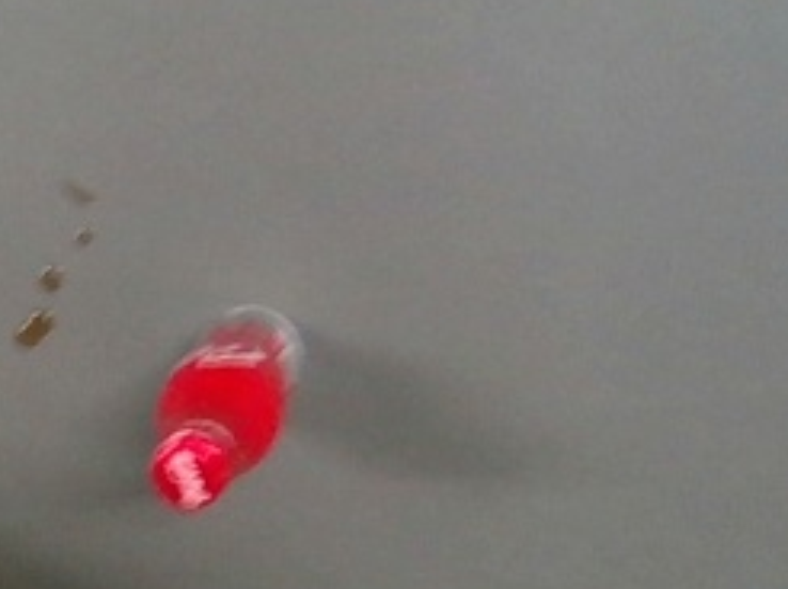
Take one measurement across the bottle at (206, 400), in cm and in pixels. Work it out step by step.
Actual size ≈ 5.0 cm
Edges: (167, 381), (276, 435)
Apparent size = sqrt((276 - 167)^2 + (435 - 381)^2) = 122 px
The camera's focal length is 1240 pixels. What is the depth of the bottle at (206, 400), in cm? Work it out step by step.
Distance from the camera = focal length * actual size / apparent size = 1240 * 5.0 / 122 = 50.8 cm
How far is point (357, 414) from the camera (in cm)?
62.1
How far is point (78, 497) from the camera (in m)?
0.643
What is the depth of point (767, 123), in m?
0.576
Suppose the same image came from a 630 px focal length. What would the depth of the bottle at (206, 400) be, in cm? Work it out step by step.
Distance from the camera = focal length * actual size / apparent size = 630 * 5.0 / 122 = 25.8 cm
